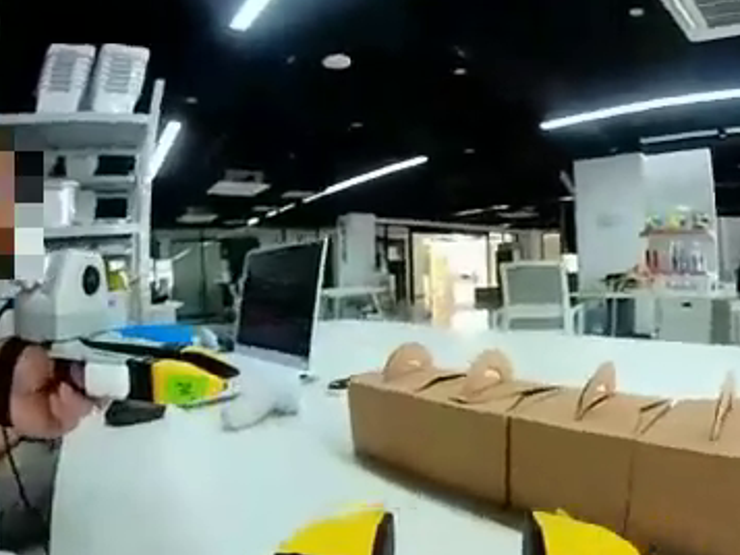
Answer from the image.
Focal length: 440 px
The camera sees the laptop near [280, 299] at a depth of 0.881 m.
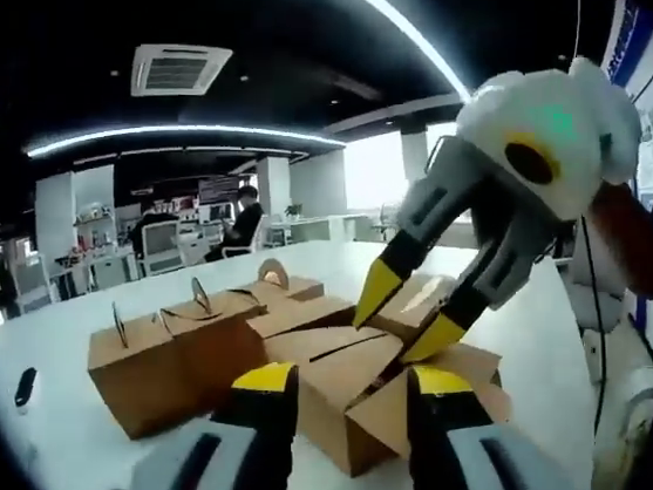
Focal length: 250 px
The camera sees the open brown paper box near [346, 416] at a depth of 0.098 m.
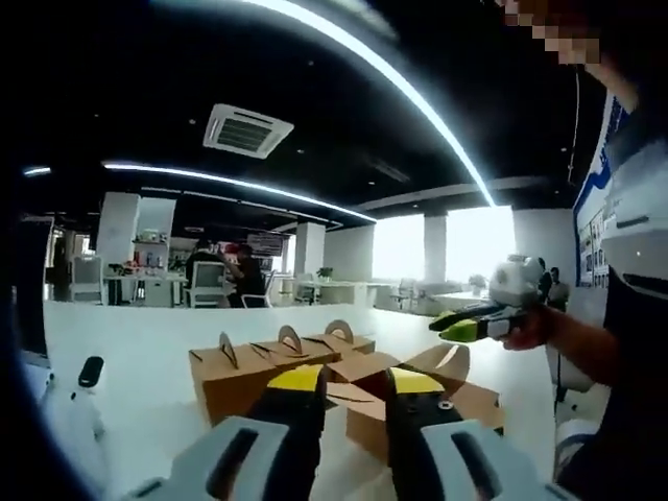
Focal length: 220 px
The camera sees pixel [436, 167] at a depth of 3.117 m.
